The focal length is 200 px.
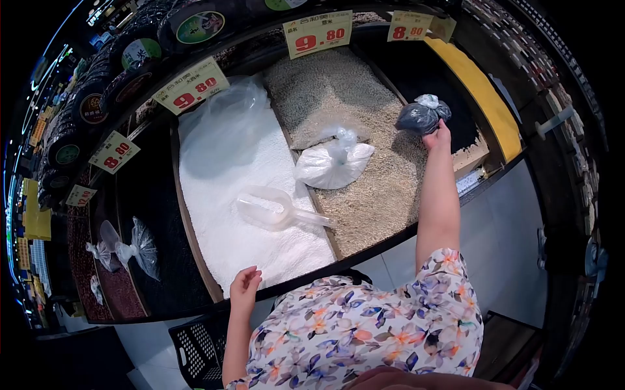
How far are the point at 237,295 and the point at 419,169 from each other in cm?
60.5

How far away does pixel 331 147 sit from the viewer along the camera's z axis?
1.376 ft

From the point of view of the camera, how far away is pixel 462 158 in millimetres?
581

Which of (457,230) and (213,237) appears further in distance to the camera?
(213,237)

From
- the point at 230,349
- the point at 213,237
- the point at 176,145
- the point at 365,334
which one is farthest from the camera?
the point at 176,145

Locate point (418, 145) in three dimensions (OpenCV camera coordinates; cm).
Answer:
(35.5, -18.8, 56.3)

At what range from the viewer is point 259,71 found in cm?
63.2

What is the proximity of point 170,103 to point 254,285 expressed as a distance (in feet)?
1.925

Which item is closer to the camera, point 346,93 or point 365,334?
point 365,334

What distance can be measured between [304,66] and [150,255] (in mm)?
855

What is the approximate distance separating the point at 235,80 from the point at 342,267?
2.100ft

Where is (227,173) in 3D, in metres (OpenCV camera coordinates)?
(-0.263, -0.092, 0.597)

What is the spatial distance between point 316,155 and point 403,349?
17.34 inches

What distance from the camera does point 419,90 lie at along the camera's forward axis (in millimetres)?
589

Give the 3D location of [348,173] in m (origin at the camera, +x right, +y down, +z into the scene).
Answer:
(0.100, -0.077, 0.512)

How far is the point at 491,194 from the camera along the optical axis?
1.140 m

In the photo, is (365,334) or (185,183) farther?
(185,183)

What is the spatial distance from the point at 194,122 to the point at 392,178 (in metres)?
0.730

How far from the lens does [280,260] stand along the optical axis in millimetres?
537

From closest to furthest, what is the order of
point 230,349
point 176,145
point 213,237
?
point 230,349
point 213,237
point 176,145

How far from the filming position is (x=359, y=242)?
54.7 cm

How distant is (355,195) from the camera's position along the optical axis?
0.536 metres

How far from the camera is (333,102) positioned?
56.7 cm
